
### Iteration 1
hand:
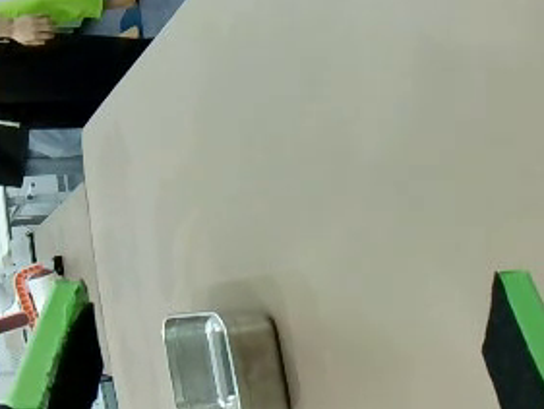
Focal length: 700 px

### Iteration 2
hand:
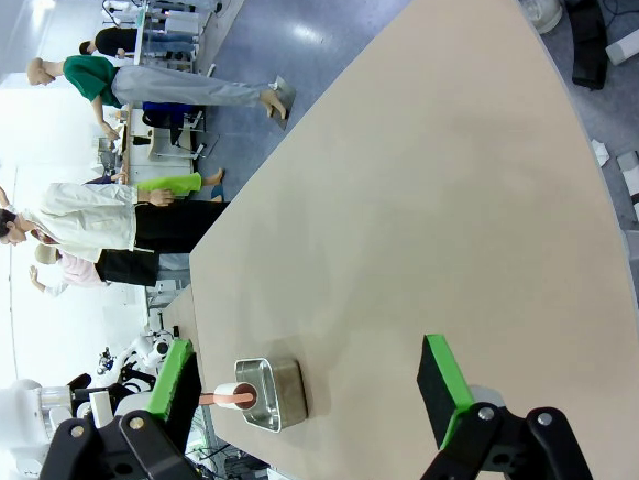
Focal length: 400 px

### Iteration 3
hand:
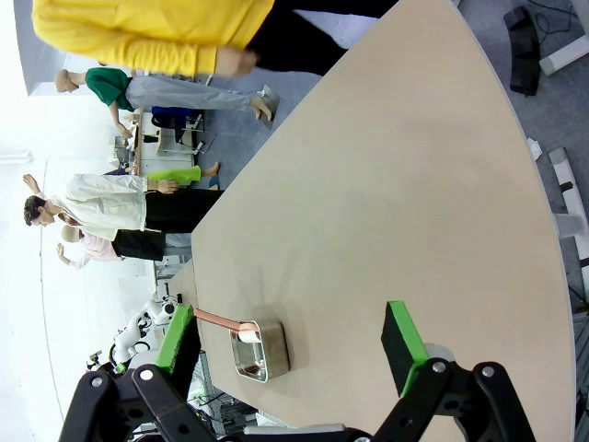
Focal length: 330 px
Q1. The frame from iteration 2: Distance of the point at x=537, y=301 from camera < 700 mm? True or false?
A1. true

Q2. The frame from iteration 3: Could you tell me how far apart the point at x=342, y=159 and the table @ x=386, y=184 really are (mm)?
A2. roughly 97 mm

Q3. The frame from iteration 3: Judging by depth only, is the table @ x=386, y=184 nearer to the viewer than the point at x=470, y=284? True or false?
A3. false

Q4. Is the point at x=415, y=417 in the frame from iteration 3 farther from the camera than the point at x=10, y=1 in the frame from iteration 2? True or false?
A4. false

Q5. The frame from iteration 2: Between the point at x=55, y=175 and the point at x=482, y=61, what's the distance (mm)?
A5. roughly 5517 mm

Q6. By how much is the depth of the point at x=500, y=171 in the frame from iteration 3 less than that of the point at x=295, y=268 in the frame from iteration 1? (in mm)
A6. 344 mm

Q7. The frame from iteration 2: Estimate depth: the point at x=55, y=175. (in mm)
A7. roughly 4425 mm

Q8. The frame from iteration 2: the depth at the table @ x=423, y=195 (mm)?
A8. roughly 405 mm

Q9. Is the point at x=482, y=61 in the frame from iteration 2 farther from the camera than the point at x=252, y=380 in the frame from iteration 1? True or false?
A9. false

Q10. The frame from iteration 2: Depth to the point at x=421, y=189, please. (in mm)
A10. roughly 409 mm

